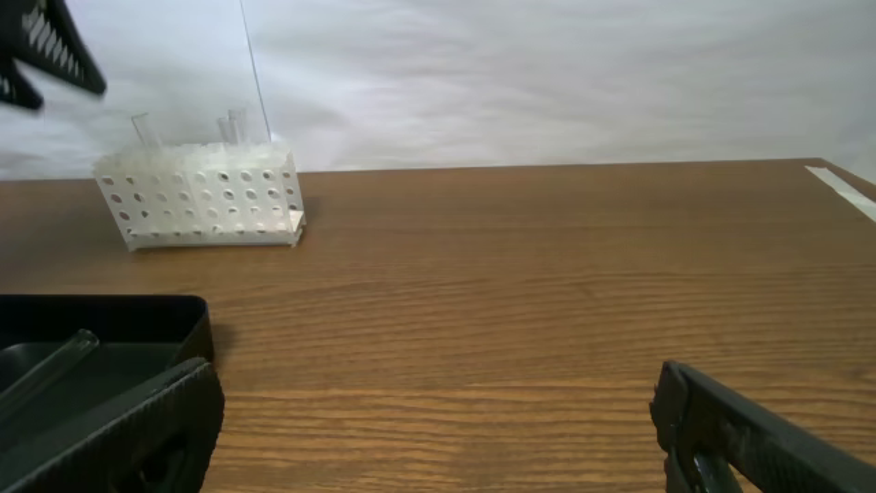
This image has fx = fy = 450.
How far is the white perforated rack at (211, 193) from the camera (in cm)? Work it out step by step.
Real span: about 18.7 cm
Opposite edges: (105, 199), (299, 192)
Apparent span = sqrt((299 - 105)^2 + (199 - 192)^2) = 194 px
Depth = focal length * real span / apparent span = 450 * 18.7 / 194 = 43.4 cm
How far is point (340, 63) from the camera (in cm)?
55.1
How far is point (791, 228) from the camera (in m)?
0.469
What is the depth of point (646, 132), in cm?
59.9
